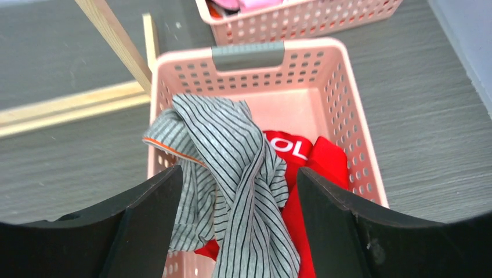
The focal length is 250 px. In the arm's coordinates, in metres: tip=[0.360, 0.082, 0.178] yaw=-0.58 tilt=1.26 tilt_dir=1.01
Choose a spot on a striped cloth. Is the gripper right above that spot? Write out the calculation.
Striped cloth: pixel (205, 130)
Going straight down, the gripper lands at: (243, 189)
Offset right in the picture ≈ -0.032 m
Offset up in the picture ≈ 0.052 m
Picture right, in the arm's axes = (cos(yaw), sin(yaw)) = (cos(-0.58), sin(-0.58)) = (0.836, -0.548)
Picture up, in the arm's axes = (-sin(yaw), cos(yaw)) = (0.548, 0.836)
Move = offset right * picture right + offset up * picture up = -0.032 * (0.836, -0.548) + 0.052 * (0.548, 0.836) = (0.002, 0.061) m
Goal = tip + move = (0.360, 0.082) + (0.002, 0.061) = (0.362, 0.143) m
Length of the move = sqrt(0.002^2 + 0.061^2) = 0.061 m
Lined up (within 0.02 m)? 0.061 >= 0.02, so no
